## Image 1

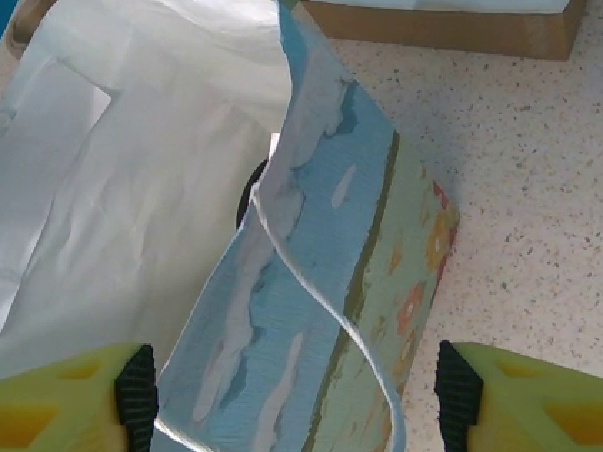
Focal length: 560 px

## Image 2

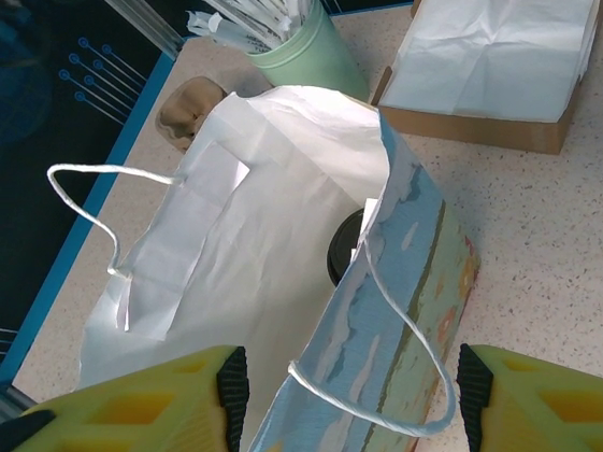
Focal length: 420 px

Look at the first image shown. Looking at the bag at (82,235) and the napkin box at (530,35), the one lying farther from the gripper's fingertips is the napkin box.
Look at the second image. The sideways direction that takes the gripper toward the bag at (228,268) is left.
